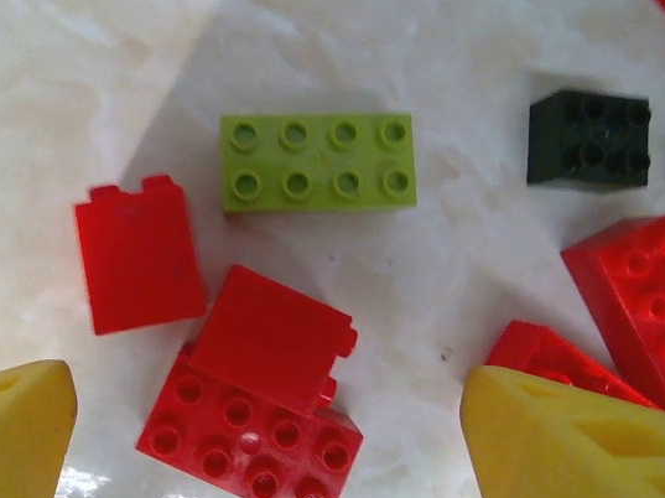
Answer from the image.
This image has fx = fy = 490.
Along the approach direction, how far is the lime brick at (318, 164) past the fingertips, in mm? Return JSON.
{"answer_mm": 77}
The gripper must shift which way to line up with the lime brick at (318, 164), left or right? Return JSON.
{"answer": "right"}
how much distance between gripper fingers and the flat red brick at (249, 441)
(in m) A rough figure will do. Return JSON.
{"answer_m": 0.06}
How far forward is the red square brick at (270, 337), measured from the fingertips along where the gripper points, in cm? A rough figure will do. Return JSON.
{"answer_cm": 4}
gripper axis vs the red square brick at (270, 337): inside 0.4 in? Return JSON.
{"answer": false}
